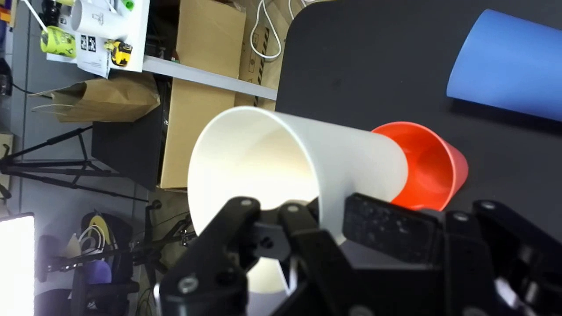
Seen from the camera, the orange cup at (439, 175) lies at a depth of 37.7 cm.
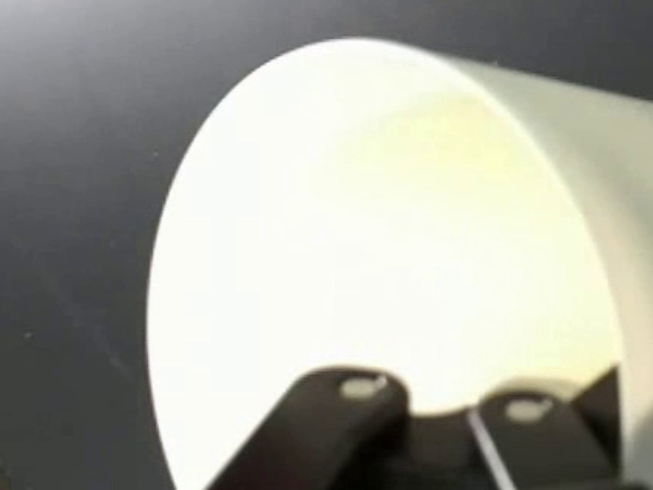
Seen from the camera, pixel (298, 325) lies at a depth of 21.4 cm.
